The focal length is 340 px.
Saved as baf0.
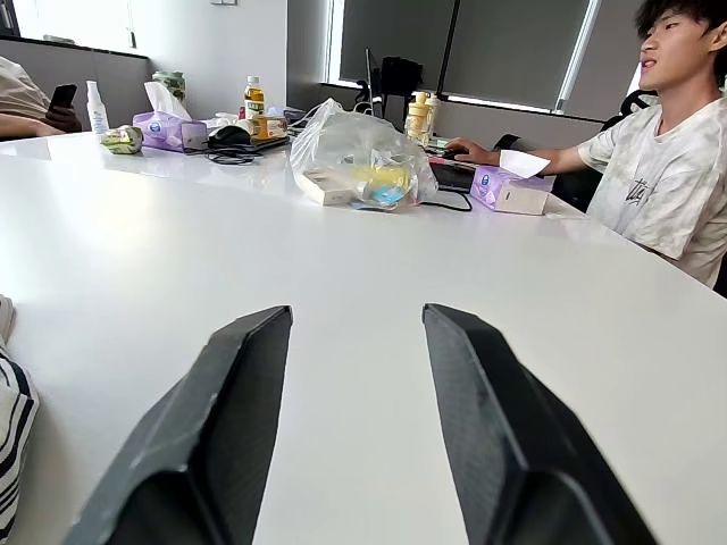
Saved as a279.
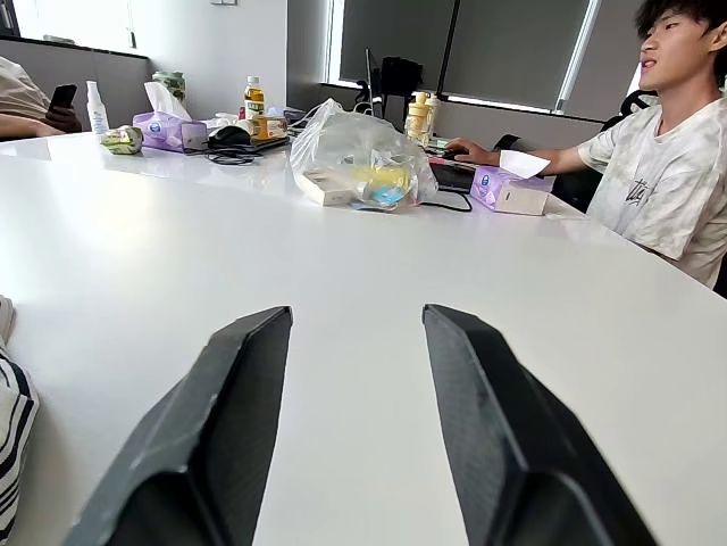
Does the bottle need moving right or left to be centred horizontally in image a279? Right
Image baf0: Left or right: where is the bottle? Left
